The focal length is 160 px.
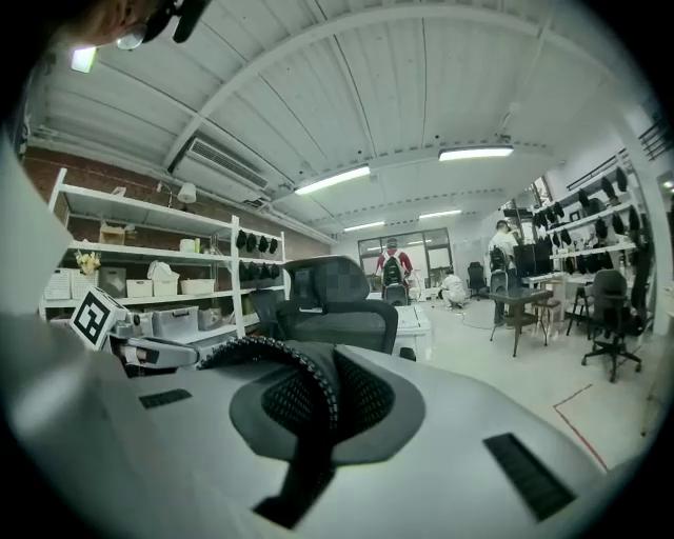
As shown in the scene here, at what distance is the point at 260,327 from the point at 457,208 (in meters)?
5.321

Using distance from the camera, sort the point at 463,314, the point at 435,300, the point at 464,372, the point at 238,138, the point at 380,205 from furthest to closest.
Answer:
1. the point at 435,300
2. the point at 380,205
3. the point at 463,314
4. the point at 238,138
5. the point at 464,372

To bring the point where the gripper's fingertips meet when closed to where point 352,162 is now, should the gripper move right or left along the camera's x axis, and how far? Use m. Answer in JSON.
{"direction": "right", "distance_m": 0.281}

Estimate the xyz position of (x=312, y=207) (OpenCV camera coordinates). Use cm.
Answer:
(-61.8, -156.3, 402.4)

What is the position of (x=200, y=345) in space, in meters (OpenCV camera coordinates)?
(-1.457, 0.847, 1.315)

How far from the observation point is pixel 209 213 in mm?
2125

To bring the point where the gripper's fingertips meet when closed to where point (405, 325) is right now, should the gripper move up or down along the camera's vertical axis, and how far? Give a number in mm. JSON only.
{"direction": "down", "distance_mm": 261}

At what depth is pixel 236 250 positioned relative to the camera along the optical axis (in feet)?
6.237

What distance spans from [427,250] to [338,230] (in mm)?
3145

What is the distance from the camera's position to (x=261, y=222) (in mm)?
3281

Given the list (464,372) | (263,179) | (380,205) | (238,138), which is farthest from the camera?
(380,205)

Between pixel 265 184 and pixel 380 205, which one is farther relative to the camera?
pixel 380 205

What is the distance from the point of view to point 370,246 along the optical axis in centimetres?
557.7

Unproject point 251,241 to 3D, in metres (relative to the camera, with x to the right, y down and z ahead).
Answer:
(-1.185, -0.362, 2.074)

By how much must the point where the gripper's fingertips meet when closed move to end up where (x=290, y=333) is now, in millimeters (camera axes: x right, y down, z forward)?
(-199, 245, 571)

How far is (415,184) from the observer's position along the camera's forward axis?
10.183ft

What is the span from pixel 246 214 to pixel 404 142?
10.142 feet

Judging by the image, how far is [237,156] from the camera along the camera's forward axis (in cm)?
183.8

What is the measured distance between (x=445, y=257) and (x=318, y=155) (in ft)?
16.558

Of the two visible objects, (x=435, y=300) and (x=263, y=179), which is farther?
(x=435, y=300)

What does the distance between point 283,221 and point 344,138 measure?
2.356 m

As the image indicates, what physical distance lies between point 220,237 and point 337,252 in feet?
14.339

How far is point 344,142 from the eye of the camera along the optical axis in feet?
6.314

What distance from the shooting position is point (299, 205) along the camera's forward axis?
3.824m

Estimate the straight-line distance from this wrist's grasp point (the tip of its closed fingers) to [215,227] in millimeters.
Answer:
2382

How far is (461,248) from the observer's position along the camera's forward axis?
178.42 inches

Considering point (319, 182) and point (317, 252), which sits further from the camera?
point (317, 252)
